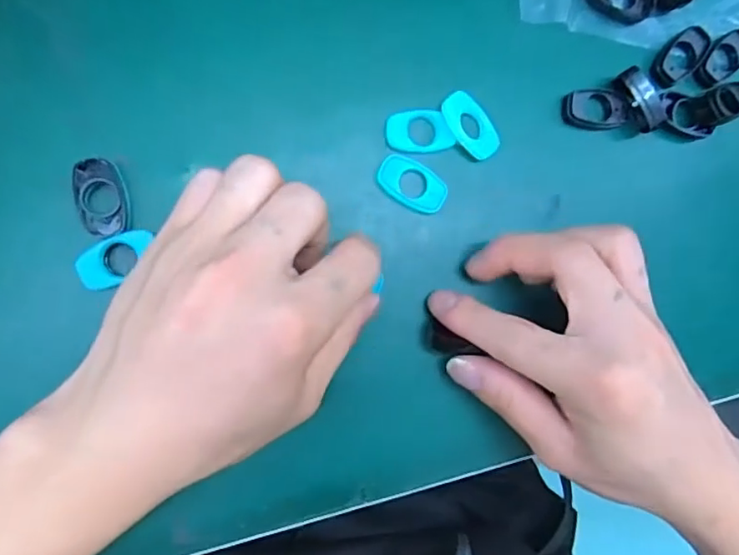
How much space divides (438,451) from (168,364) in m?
0.14

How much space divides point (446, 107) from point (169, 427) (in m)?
0.17

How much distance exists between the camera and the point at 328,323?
184 mm

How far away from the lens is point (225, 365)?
170 mm

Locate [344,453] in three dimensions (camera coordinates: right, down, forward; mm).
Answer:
(-12, 81, 255)

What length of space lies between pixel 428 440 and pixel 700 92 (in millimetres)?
214

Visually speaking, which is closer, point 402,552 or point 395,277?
point 395,277

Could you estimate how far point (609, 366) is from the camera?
0.665 ft

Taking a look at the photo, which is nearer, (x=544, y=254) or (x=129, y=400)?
(x=129, y=400)

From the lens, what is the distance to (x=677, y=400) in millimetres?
208

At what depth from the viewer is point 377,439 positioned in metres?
0.26

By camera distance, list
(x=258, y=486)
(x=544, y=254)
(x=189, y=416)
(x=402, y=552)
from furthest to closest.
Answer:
(x=402, y=552) → (x=258, y=486) → (x=544, y=254) → (x=189, y=416)

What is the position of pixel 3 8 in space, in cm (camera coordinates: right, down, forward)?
(-15.1, -11.1, 22.8)

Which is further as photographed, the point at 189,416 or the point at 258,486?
the point at 258,486

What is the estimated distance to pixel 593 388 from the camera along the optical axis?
0.21 metres

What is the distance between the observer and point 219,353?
0.17 m

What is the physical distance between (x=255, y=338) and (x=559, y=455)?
0.14 meters

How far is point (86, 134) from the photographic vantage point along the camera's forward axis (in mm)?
236

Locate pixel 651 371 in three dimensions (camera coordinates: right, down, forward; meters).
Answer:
(0.105, 0.035, 0.206)

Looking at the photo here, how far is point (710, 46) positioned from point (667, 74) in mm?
26

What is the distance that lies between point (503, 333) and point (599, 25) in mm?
160

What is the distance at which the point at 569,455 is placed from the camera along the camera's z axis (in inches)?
8.67

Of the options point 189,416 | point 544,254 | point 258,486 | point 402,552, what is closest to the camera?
point 189,416
